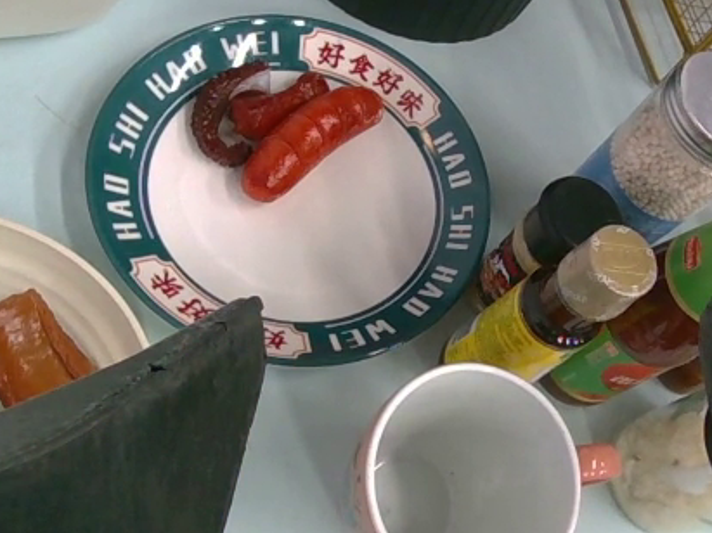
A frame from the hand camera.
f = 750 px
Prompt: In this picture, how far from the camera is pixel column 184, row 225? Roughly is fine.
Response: 15 inches

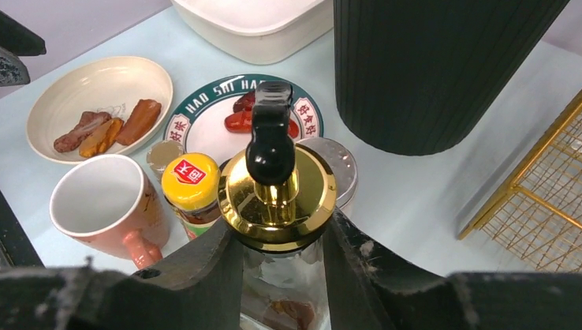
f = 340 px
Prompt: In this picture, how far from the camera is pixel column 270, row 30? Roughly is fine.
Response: 17 inches

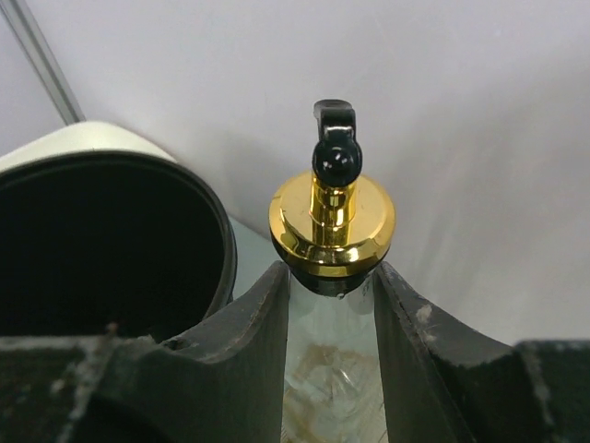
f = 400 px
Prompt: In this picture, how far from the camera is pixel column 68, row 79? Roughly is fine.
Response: 29 inches

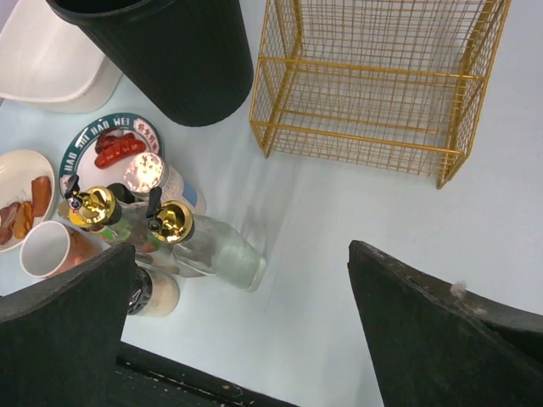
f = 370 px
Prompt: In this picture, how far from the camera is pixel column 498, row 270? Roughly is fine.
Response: 19 inches

